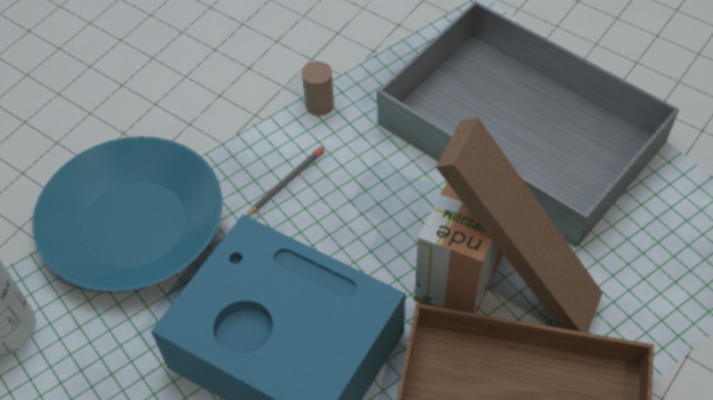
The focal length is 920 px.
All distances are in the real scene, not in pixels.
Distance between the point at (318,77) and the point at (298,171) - 8.8 centimetres
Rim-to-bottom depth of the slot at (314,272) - 0.5 centimetres
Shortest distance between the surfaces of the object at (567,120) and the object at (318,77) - 4.5 centimetres
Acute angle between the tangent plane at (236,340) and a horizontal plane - 0 deg
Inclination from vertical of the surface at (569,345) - 2 deg
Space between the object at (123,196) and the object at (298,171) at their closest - 2.4 centimetres
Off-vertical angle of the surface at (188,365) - 0 deg
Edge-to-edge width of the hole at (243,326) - 4.3 centimetres
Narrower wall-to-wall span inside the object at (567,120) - 14.0 centimetres
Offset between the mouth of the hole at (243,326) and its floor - 1.4 centimetres
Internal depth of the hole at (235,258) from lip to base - 0.9 centimetres
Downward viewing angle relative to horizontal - 54 deg
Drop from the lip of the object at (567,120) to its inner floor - 4.1 centimetres
